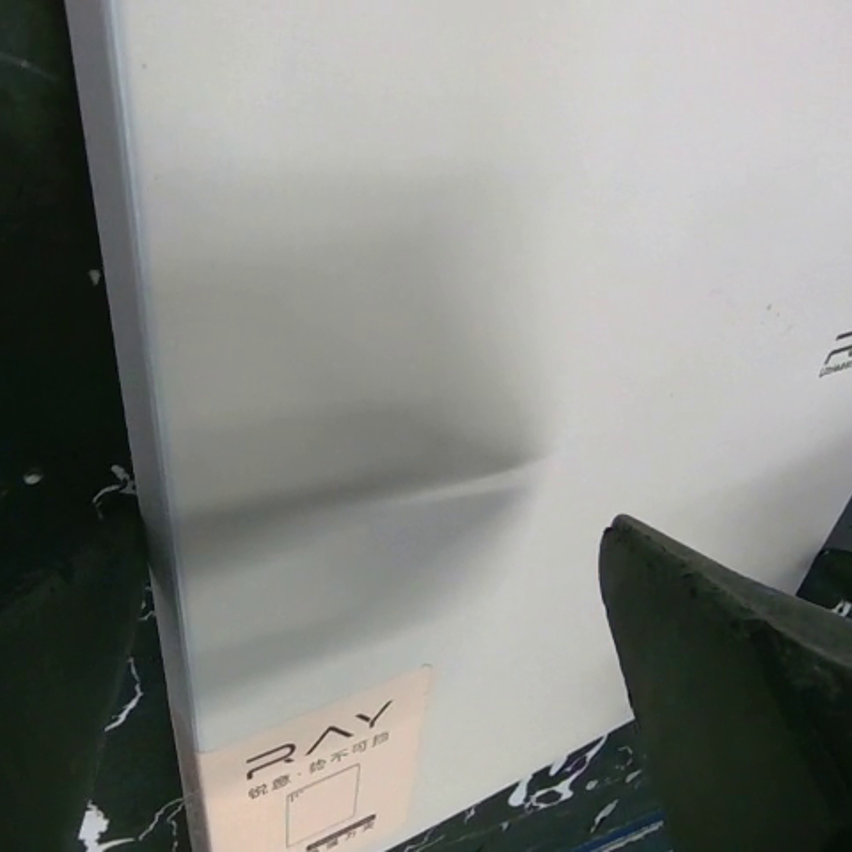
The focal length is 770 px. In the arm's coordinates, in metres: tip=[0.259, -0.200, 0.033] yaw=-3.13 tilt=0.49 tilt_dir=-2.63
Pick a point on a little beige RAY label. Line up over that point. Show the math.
Little beige RAY label: at (309, 785)
Where the gripper would land: (366, 519)
Gap right in the picture ≈ -0.017 m
Gap up in the picture ≈ -0.086 m
Picture right, in the arm's axes = (cos(yaw), sin(yaw)) = (cos(-3.13), sin(-3.13)) = (-1.000, -0.012)
Picture up, in the arm's axes = (-sin(yaw), cos(yaw)) = (0.012, -1.000)
Move = gap right · picture right + gap up · picture up = -0.017 · (-1.000, -0.012) + (-0.086) · (0.012, -1.000) = (0.016, 0.086) m
New position = tip + move = (0.259, -0.200) + (0.016, 0.086) = (0.275, -0.114) m
Length of the move = √(0.016² + 0.086²) = 0.087 m
Lined up to begin with (within 0.02 m)? 0.087 ≥ 0.02, so no
